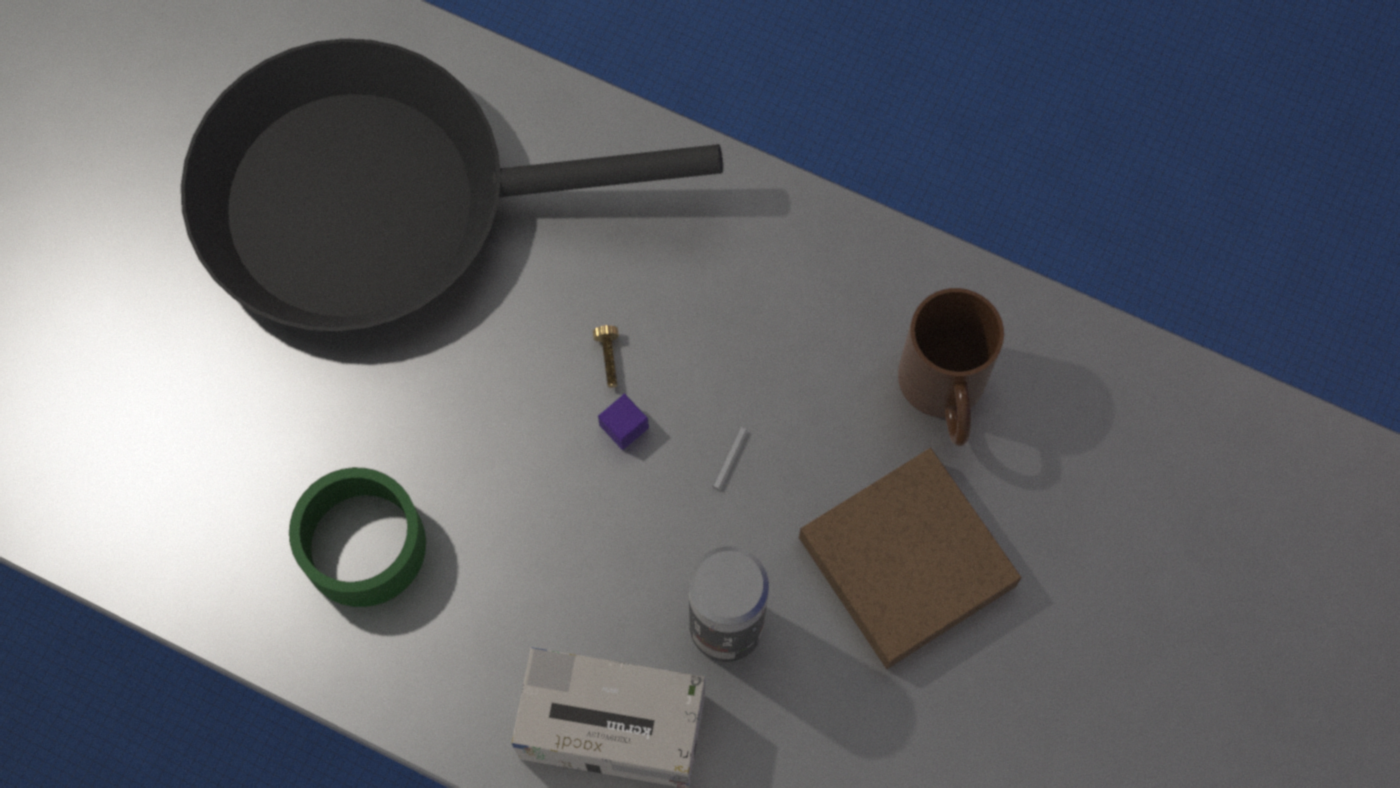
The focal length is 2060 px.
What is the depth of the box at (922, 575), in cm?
147.0
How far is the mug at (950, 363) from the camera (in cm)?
146.5
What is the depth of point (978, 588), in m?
1.461
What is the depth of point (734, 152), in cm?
160.1
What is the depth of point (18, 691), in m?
2.309
